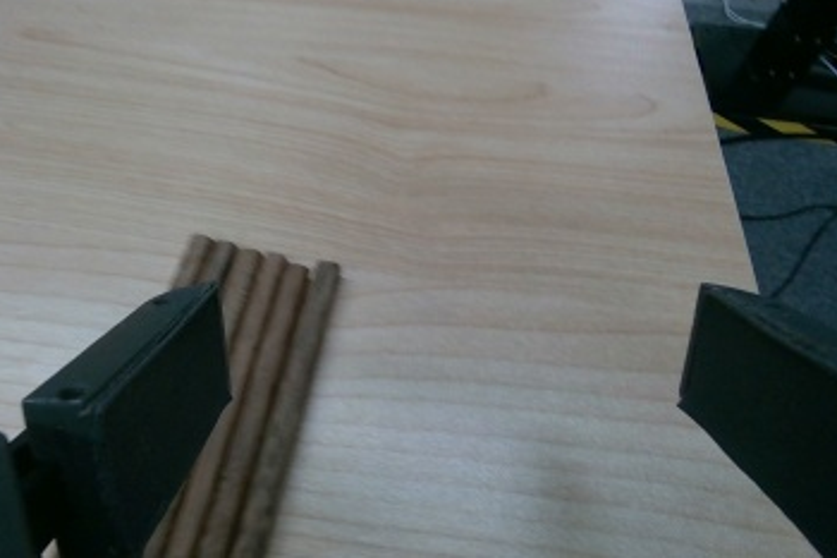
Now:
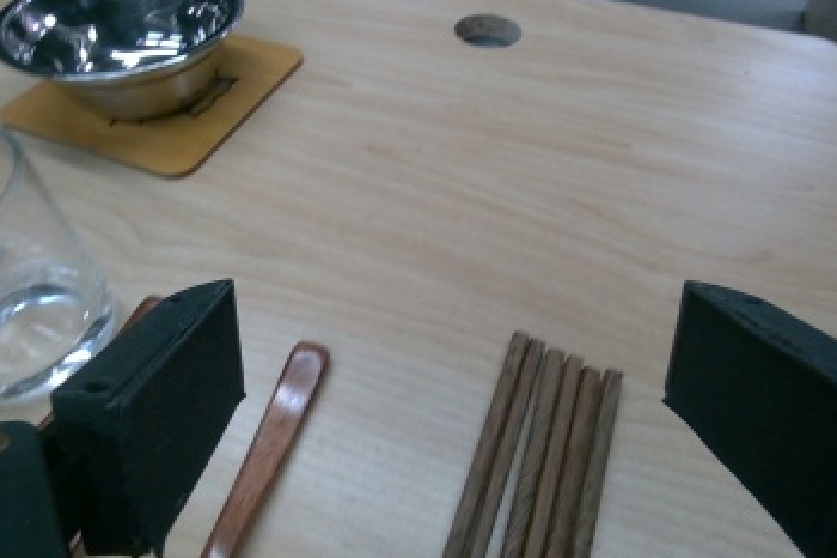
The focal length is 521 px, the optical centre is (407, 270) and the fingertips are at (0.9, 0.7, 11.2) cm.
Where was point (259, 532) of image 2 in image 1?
out of view
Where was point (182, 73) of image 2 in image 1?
out of view
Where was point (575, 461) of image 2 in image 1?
[258, 397]
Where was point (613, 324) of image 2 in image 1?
[340, 204]
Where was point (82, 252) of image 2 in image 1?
out of view
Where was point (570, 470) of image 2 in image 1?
[249, 411]
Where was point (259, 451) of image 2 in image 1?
out of view
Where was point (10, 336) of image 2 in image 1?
out of view
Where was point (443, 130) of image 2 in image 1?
out of view
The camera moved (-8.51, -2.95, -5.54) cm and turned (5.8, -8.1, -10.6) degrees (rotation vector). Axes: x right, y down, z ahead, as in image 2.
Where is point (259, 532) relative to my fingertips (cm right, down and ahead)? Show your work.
Match in image 1: out of view, so can't triangulate
Estimated depth ~ 17.6 cm
Right of the camera = (x - centre x) * depth / focal length = (259 - 407) * 17.6 / 521 = -5.0 cm
Down from the camera = (y - centre y) * depth / focal length = (532 - 270) * 17.6 / 521 = 8.9 cm
From the fingertips = (right, down, depth) - fingertips = (-5.0, 8.9, 17.6) - (0.9, 0.7, 11.2) = (-5.9, 8.2, 6.4) cm
If I closed now, would that point be between the fingertips? no
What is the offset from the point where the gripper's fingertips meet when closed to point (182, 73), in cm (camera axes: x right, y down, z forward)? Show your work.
Match in image 1: out of view, so can't triangulate
Estimated depth ~ 28.1 cm
Right of the camera = (x - centre x) * depth / focal length = (182 - 407) * 28.1 / 521 = -12.1 cm
Down from the camera = (y - centre y) * depth / focal length = (73 - 270) * 28.1 / 521 = -10.6 cm
From the fingertips = (right, down, depth) - fingertips = (-12.1, -10.6, 28.1) - (0.9, 0.7, 11.2) = (-13.0, -11.3, 16.9) cm
If I closed now, would that point be between the fingertips? no
